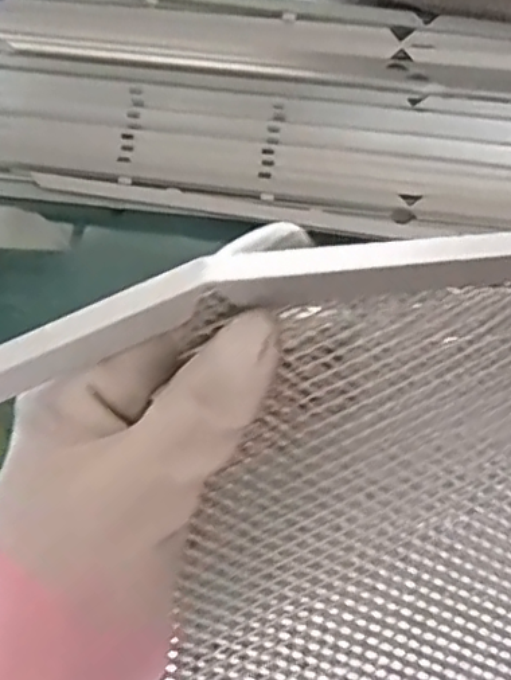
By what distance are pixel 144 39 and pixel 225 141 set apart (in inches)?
3.84

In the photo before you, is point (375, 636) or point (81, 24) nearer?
point (375, 636)

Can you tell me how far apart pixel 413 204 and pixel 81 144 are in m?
0.261

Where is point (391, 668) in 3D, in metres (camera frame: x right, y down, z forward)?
(0.059, 0.142, 0.337)

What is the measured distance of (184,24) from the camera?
610 mm

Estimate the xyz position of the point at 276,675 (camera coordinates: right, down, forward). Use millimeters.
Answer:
(8, 137, 321)

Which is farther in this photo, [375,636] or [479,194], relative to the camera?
[479,194]

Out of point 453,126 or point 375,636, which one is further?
point 453,126

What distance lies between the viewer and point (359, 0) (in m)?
0.622

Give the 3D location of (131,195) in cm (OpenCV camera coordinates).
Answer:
(-9.4, -10.9, 59.6)

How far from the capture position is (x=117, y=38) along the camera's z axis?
23.73 inches

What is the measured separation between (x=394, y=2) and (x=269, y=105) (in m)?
0.129

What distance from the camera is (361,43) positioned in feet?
2.047

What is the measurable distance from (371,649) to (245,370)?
0.186 meters

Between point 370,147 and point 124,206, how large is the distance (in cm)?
19.4

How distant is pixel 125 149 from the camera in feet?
1.998

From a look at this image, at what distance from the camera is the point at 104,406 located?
21.3 cm

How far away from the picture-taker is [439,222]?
606mm

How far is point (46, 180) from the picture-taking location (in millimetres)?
599

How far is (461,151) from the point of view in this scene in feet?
1.996

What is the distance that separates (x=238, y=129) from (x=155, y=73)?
0.076 meters
